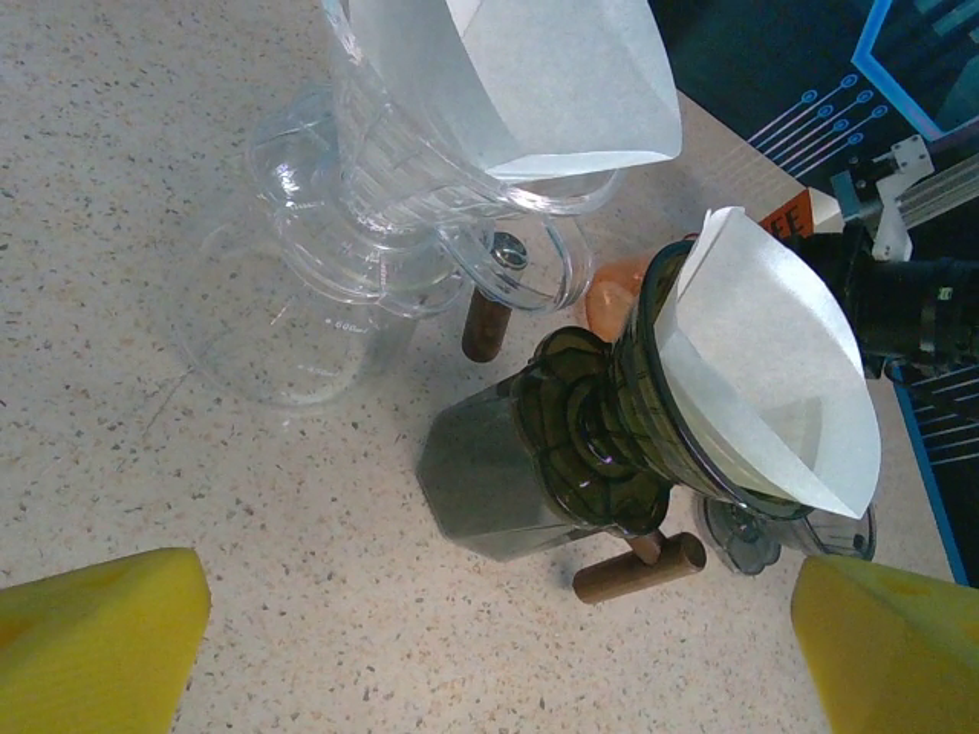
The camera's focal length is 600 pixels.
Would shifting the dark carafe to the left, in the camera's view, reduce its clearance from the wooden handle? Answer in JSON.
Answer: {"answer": "no"}
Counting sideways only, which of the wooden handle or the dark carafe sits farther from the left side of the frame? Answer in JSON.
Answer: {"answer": "the wooden handle"}
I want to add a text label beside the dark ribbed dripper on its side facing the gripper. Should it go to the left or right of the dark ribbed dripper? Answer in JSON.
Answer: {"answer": "left"}
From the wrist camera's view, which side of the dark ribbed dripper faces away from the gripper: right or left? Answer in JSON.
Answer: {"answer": "right"}
